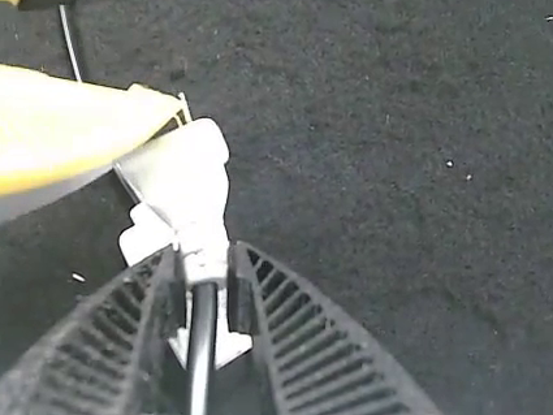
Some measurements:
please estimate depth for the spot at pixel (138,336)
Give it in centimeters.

About 9.7 cm

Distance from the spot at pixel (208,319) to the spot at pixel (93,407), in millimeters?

About 44 mm

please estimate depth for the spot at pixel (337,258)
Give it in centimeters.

About 20.4 cm

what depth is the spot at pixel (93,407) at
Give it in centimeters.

About 8.3 cm

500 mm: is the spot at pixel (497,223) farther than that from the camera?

No

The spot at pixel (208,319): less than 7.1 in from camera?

Yes

